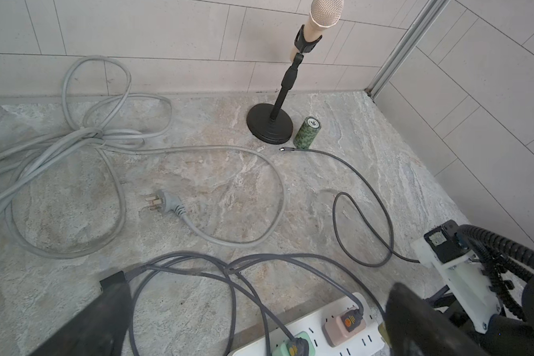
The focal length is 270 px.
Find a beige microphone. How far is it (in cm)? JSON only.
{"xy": [326, 10], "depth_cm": 39.1}
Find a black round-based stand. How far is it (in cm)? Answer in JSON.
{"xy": [270, 130], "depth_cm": 59.4}
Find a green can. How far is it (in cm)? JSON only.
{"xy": [310, 127], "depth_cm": 57.2}
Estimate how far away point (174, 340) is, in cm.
33.5
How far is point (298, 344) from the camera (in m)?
0.324
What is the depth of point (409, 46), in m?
0.777
